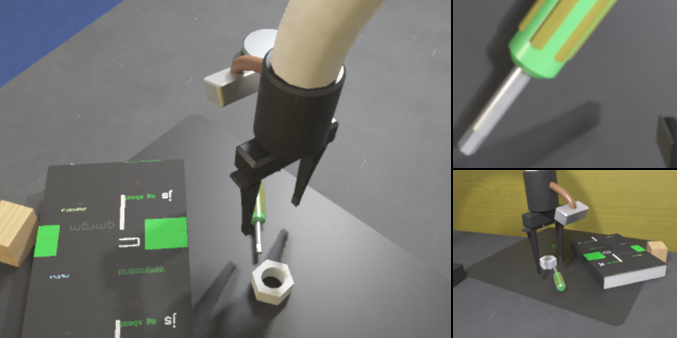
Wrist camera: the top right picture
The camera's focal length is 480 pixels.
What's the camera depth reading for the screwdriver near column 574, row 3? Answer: 14.1 centimetres
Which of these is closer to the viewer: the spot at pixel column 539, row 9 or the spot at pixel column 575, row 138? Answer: The spot at pixel column 539, row 9
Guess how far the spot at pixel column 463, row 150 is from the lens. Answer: 16.9 centimetres
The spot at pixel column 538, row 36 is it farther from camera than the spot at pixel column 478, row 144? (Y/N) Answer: N
